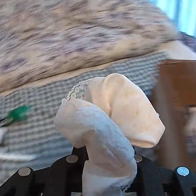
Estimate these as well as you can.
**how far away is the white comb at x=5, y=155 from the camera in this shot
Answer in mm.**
307 mm

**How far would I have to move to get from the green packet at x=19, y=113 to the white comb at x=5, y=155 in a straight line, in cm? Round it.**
12 cm

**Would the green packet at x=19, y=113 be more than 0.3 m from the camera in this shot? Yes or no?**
Yes

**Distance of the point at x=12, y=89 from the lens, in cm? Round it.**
49 cm

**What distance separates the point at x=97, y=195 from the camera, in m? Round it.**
0.07 m

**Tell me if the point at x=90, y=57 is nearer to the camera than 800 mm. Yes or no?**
Yes

